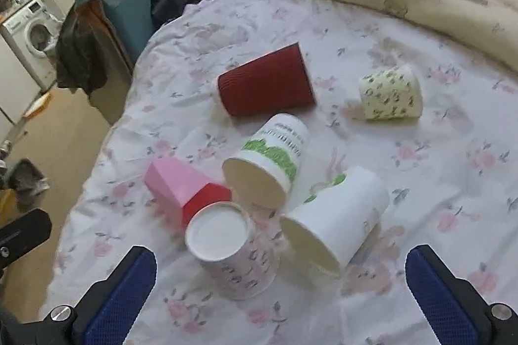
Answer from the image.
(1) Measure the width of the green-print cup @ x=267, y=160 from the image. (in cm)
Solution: 6.2 centimetres
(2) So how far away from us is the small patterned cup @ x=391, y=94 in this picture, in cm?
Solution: Depth: 32.8 centimetres.
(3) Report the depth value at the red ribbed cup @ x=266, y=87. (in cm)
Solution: The depth is 36.9 centimetres.
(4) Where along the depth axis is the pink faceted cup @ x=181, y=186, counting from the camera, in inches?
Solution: Approximately 11.2 inches.
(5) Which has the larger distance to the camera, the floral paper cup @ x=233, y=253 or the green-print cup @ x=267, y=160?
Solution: The green-print cup is further away.
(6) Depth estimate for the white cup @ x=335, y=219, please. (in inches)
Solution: Roughly 9.0 inches.
